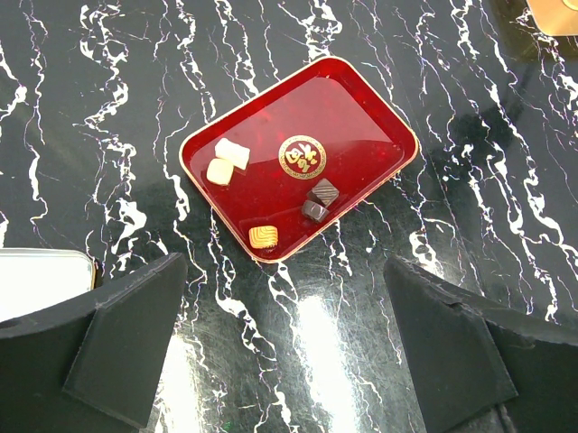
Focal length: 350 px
Query: How far does the arm still need to advance before the fingertips are even with the tray at (352, 118)? I need it in cm. Answer in JSON.
Result: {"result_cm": 29.0}
Query: Please report the left/right offset of the tray at (352, 118) from the gripper. I need it in cm. Answer in JSON. Count right as positive.
Result: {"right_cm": 7.6}
